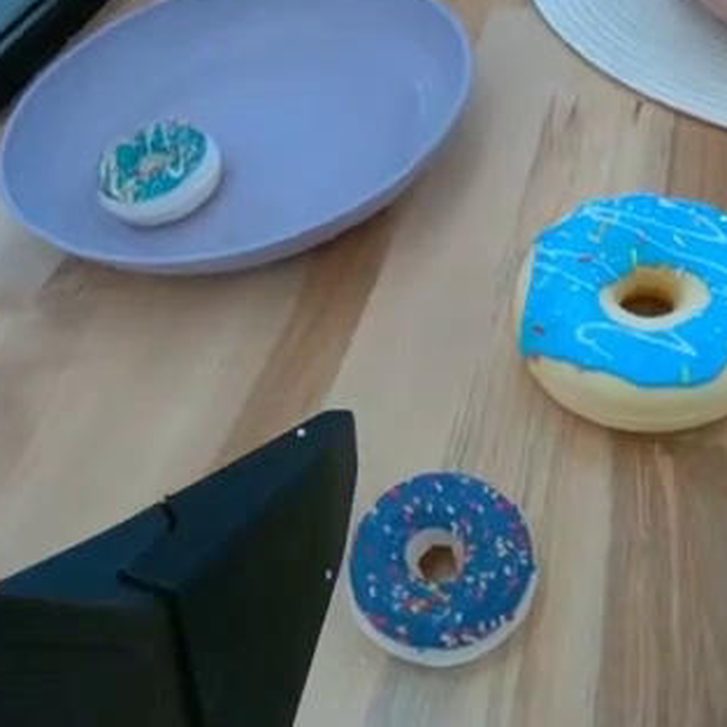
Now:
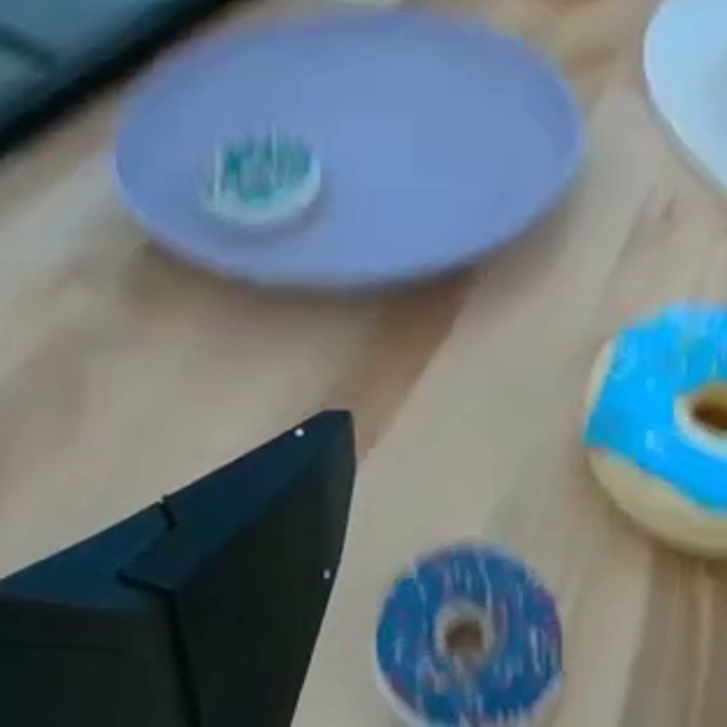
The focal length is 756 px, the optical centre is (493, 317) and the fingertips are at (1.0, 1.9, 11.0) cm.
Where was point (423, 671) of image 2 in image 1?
[399, 600]
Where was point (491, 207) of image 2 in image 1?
[389, 148]
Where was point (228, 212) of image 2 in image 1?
[131, 210]
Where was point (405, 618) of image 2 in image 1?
[374, 553]
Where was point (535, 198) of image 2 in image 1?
[434, 130]
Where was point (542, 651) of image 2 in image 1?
[512, 557]
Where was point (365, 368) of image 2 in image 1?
[302, 327]
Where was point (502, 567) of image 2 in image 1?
[460, 491]
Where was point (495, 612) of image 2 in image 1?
[461, 532]
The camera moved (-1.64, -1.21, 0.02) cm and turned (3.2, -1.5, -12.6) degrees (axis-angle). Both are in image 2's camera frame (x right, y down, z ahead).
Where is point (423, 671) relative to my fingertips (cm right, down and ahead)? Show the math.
Match in image 1: (399, 600)
Lens distortion: small
With the camera's turn undone = (399, 600) rotated by (-3.2, 1.5, 12.6) degrees = (352, 622)
Parallax in x = 352 - 423 = -71 px
Pixels from centre = 352 - 493 = -141 px
Depth = (focal length · move right - pixels from centre · move ahead) / parallax = (756 · (-1.64) - (-141) · 0.02) / (-71) = (-1239.84 - (-2.82)) / (-71) = -1237.02 / (-71) = 17.4 cm
Right of the camera = (x - centre x) · depth / focal length = (423 - 493) · 17.4 / 756 = -1.6 cm
Down from the camera = (y - centre y) · depth / focal length = (671 - 317) · 17.4 / 756 = 8.1 cm
Offset = (right, down, depth) - fingertips = (-1.6, 8.1, 17.4) - (1.0, 1.9, 11.0) = (-2.6, 6.2, 6.4) cm
If I closed now, would that point be between the fingertips? no
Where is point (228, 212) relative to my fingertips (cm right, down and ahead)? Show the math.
Match in image 1: (131, 210)
Lens distortion: small
With the camera's turn undone = (131, 210) rotated by (-3.2, 1.5, 12.6) degrees = (185, 181)
Parallax in x = 185 - 228 = -43 px
Pixels from centre = 185 - 493 = -308 px
Depth = (focal length · move right - pixels from centre · move ahead) / parallax = (756 · (-1.64) - (-308) · 0.02) / (-43) = (-1239.84 - (-6.16)) / (-43) = -1233.68 / (-43) = 28.7 cm
Right of the camera = (x - centre x) · depth / focal length = (228 - 493) · 28.7 / 756 = -10.1 cm
Down from the camera = (y - centre y) · depth / focal length = (212 - 317) · 28.7 / 756 = -4.0 cm
Offset = (right, down, depth) - fingertips = (-10.1, -4.0, 28.7) - (1.0, 1.9, 11.0) = (-11.1, -5.9, 17.7) cm
If I closed now, would that point be between the fingertips? no
